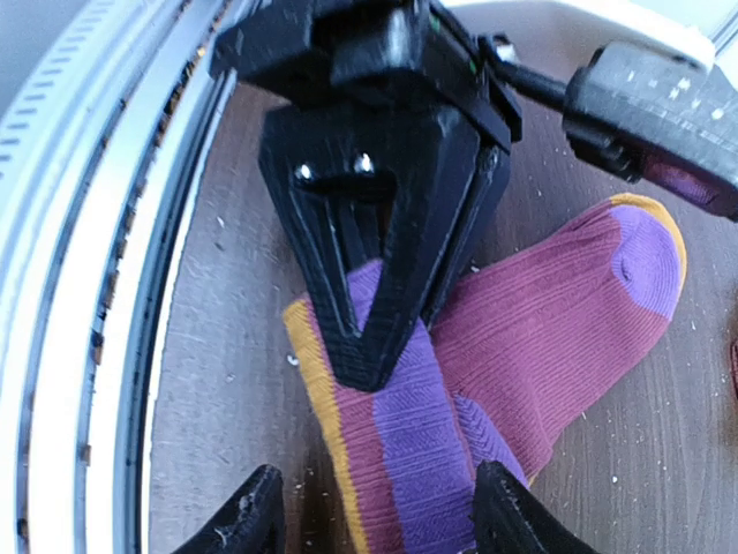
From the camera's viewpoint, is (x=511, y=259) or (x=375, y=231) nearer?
(x=375, y=231)

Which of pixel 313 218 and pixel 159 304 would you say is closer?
pixel 313 218

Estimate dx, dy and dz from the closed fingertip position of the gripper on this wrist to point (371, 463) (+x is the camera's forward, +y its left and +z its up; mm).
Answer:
(8, 2, 3)

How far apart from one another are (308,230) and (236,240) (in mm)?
52

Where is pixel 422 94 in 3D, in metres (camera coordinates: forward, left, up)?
(0.078, -0.010, 0.039)

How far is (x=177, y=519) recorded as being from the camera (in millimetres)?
107

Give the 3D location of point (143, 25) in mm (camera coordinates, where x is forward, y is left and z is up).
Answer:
(187, 148, 160)

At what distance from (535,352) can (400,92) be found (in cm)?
11.3

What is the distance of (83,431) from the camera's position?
0.109 m

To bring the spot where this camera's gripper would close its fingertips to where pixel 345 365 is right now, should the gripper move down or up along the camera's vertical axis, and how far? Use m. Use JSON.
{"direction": "up", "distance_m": 0.029}

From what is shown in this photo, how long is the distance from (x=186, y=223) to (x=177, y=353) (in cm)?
5.4

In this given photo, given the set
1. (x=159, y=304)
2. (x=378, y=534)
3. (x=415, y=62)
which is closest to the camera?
(x=415, y=62)

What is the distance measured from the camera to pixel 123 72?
0.171 metres

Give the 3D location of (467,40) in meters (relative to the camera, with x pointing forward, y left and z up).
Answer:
(0.094, -0.026, 0.065)

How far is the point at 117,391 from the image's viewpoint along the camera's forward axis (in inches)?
4.68

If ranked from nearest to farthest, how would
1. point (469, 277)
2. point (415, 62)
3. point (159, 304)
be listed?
point (415, 62)
point (159, 304)
point (469, 277)

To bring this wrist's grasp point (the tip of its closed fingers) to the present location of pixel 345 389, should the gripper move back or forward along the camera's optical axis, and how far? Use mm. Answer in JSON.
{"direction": "forward", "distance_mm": 19}

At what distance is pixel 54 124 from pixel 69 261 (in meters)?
0.087

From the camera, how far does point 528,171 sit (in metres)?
0.199

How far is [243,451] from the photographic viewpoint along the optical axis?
0.401 feet

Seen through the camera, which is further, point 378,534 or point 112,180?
point 112,180

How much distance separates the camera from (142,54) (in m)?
0.178

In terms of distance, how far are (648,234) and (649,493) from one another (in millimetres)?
136

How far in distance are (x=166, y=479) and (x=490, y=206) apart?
144 mm

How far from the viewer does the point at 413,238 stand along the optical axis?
9.5 cm

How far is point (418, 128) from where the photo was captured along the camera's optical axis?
3.41 inches

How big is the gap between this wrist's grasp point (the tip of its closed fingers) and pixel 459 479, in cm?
2.2
